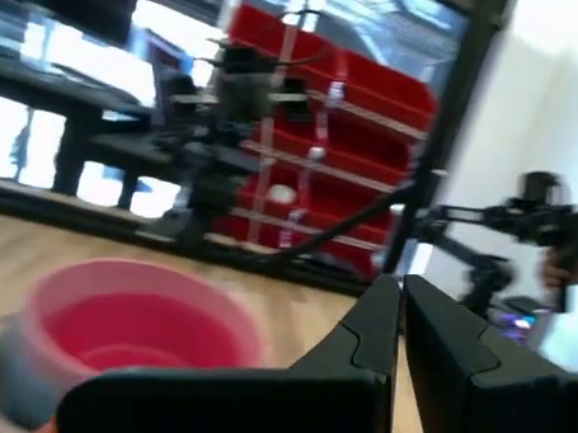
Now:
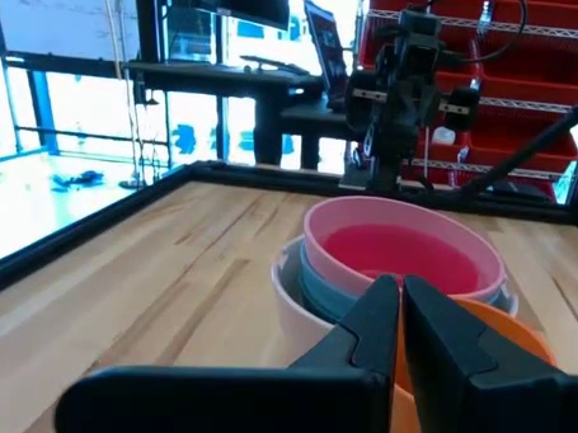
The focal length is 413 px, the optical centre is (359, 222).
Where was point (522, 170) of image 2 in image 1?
[350, 239]
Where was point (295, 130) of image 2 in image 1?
[105, 160]
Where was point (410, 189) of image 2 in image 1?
[222, 248]
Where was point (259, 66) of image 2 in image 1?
[76, 80]
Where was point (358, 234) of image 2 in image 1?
[115, 302]
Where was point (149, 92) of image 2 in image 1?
out of view
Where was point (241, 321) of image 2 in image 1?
out of view
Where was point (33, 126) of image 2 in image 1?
out of view
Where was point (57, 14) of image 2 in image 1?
out of view
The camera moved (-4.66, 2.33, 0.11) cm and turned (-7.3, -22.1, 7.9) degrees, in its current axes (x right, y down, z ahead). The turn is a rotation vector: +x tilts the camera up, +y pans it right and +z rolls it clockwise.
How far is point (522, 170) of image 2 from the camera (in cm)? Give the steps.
Match in image 1: (350, 239)
Lens distortion: small
With the camera's turn undone = (350, 239) rotated by (7.3, 22.1, -7.9) degrees = (515, 175)
Shift in x = 515 - 522 = -7 px, too small to triangulate
Depth ≈ 218.7 cm
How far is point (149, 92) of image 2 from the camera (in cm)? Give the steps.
Match in image 1: out of view, so can't triangulate
Depth ≈ 111.2 cm
